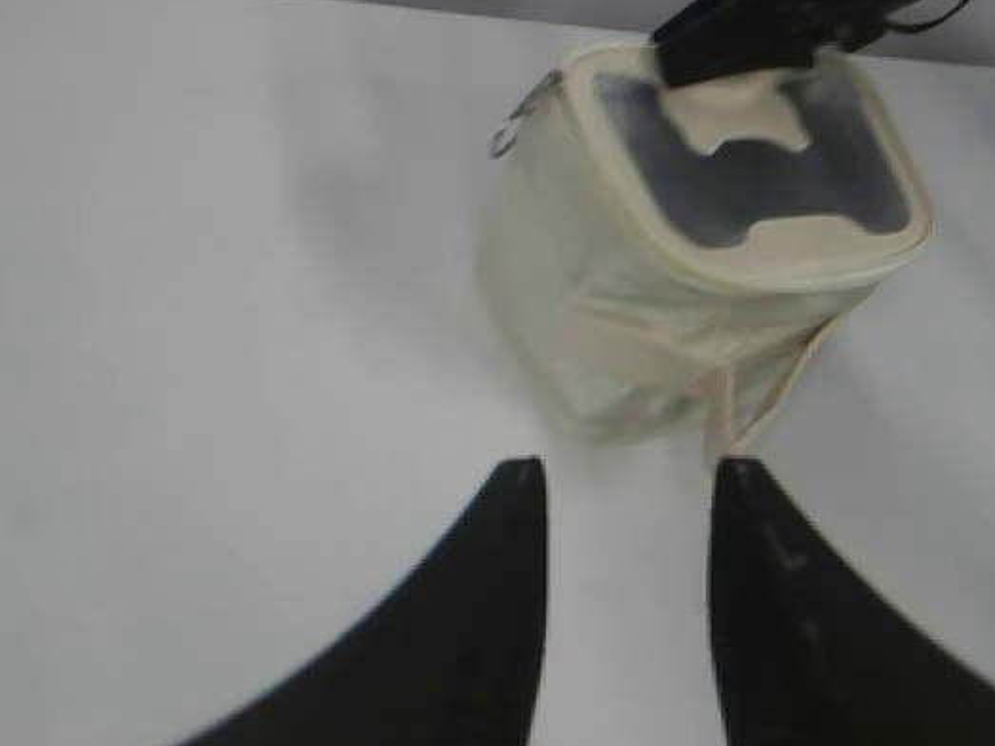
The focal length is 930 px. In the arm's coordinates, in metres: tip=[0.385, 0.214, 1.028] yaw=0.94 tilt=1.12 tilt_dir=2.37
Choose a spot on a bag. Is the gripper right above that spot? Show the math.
Bag: pixel (647, 316)
Spot straight below the gripper: below the image
Error right in the image ≈ 0.067 m
Error up in the image ≈ 0.198 m
Image right, in the arm's axes = (cos(yaw), sin(yaw)) = (cos(0.94), sin(0.94)) = (0.590, 0.808)
Image up, in the arm's axes = (-sin(yaw), cos(yaw)) = (-0.808, 0.590)
Move = error right * image right + error up * image up = 0.067 * (0.590, 0.808) + 0.198 * (-0.808, 0.590) = (-0.120, 0.171) m
Goal = tip + move = (0.385, 0.214) + (-0.120, 0.171) = (0.265, 0.385) m
Length of the move = sqrt((-0.120)^2 + 0.171^2) = 0.209 m
Lined up (within 0.02 m)? 0.209 >= 0.02, so no
